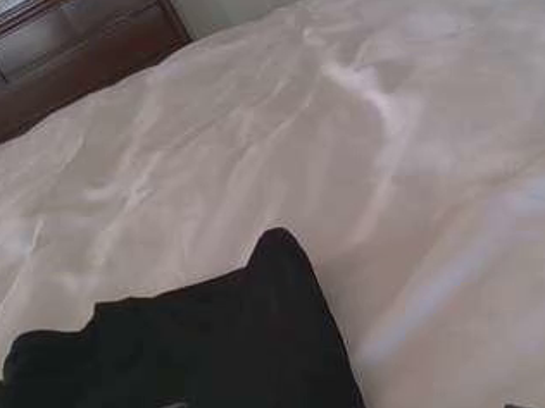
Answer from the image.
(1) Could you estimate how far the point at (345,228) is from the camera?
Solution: 456 millimeters
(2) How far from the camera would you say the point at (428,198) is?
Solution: 432 millimeters
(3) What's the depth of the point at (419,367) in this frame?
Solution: 297 millimeters
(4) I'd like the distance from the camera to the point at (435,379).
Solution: 287 millimeters
